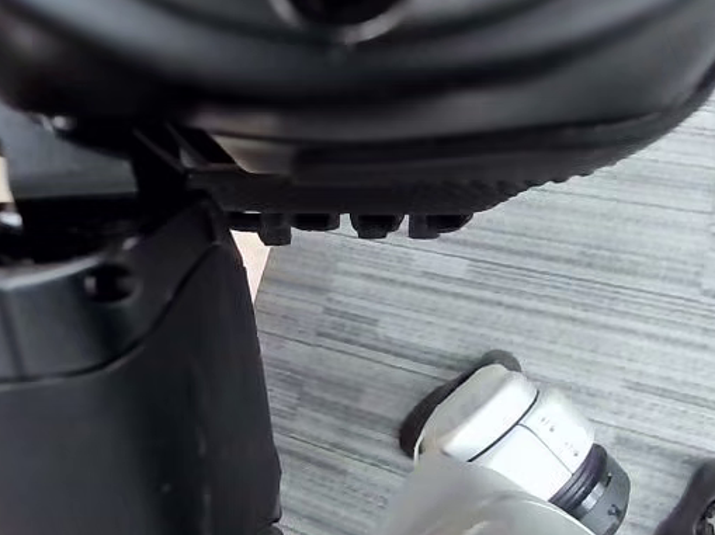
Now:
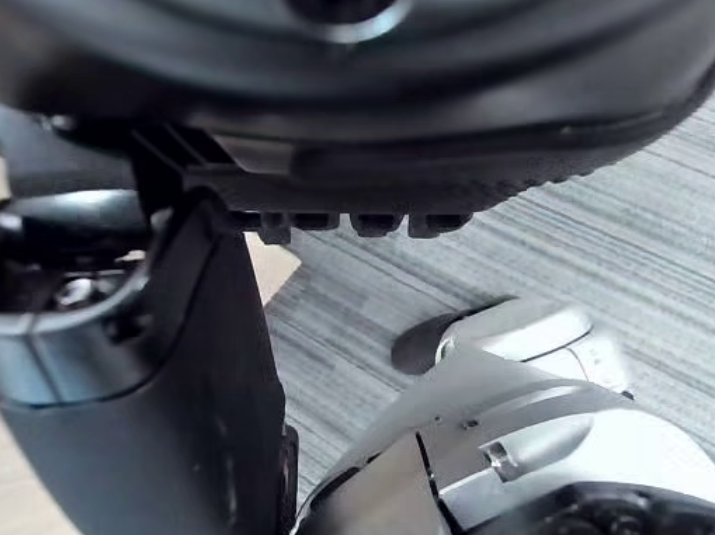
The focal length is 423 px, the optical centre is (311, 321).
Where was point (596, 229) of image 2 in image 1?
[560, 276]
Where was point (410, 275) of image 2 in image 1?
[399, 359]
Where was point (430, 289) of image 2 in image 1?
[422, 368]
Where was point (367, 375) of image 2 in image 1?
[383, 472]
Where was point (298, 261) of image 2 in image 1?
[286, 369]
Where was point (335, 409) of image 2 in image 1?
[360, 514]
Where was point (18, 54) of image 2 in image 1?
on the gripper
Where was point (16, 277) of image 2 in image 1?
on the gripper
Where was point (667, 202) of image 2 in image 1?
[617, 237]
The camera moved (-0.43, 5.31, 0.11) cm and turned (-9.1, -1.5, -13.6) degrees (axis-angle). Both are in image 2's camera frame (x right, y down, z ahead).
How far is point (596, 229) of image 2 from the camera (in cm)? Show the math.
Same point in image 1: (560, 276)
Lens distortion: small
Without the rotation = (560, 276) rotated by (9.1, 1.5, 13.6) degrees = (592, 270)
Shift in y = 270 - 229 = 41 px
Pixels from centre = 270 - 321 = -51 px
Depth = (focal length · move down - pixels from centre · move ahead) / shift = (423 · 5.31 - (-51) · 0.11) / 41 = (2246.13 - (-5.61)) / 41 = 2251.74 / 41 = 54.9 cm
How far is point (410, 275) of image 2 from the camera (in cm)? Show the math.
Same point in image 1: (399, 359)
Lens distortion: small
Without the rotation = (399, 359) rotated by (9.1, 1.5, 13.6) degrees = (407, 313)
Shift in y = 313 - 275 = 38 px
Pixels from centre = 313 - 321 = -8 px
Depth = (focal length · move down - pixels from centre · move ahead) / shift = (423 · 5.31 - (-8) · 0.11) / 38 = (2246.13 - (-0.88)) / 38 = 2247.01 / 38 = 59.1 cm
